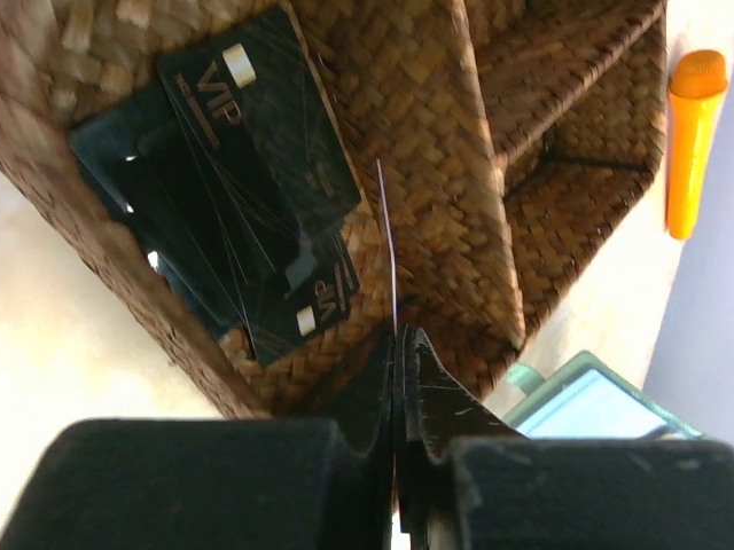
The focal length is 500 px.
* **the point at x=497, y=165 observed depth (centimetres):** 17
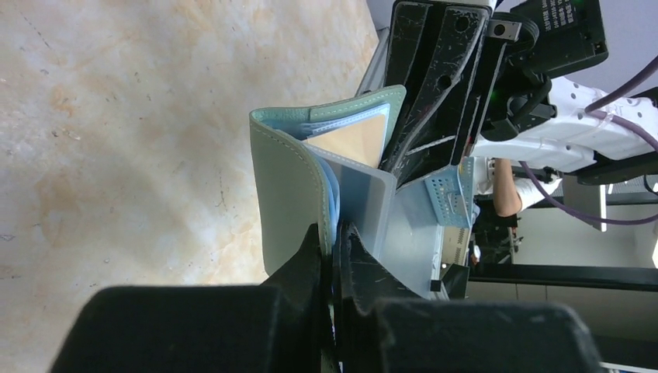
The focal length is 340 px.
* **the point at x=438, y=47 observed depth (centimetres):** 20
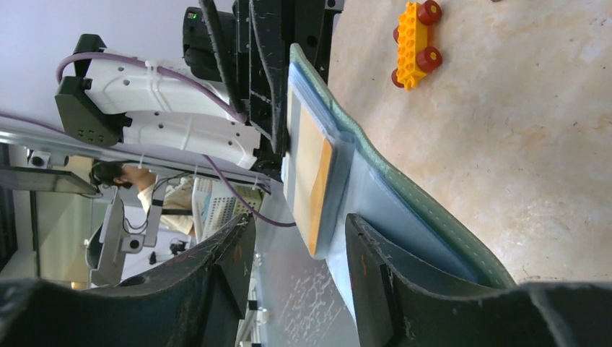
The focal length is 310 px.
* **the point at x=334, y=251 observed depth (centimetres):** 17
